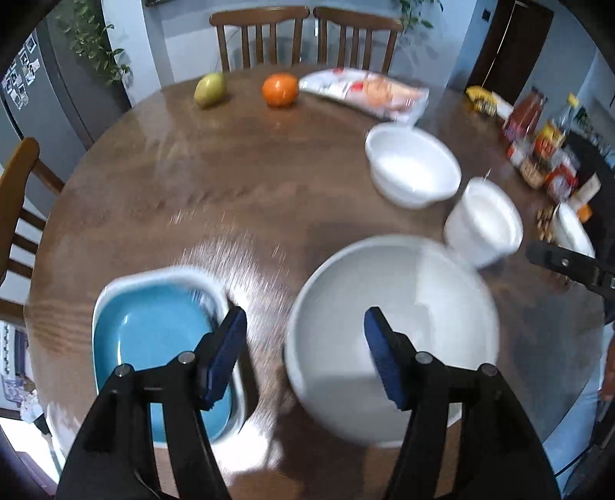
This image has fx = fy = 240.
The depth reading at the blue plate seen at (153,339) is 0.158m.
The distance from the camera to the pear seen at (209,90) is 0.296m.
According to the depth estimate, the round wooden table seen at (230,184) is 0.247m from the camera.
